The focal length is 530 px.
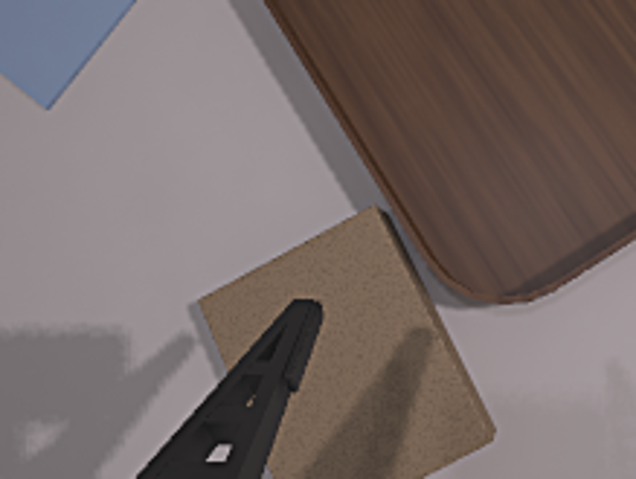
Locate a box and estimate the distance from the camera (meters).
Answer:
[358, 375], 0.226 meters

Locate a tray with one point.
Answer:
(521, 4)

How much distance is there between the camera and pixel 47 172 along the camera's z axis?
33.5 centimetres

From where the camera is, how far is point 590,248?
0.693ft

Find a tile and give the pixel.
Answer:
(45,10)

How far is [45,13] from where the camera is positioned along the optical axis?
348 mm

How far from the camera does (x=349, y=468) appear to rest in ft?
0.728

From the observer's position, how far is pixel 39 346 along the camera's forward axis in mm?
320

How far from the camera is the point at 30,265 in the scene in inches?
12.99

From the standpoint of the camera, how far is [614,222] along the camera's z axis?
0.684 ft

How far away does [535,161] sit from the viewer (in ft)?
0.744
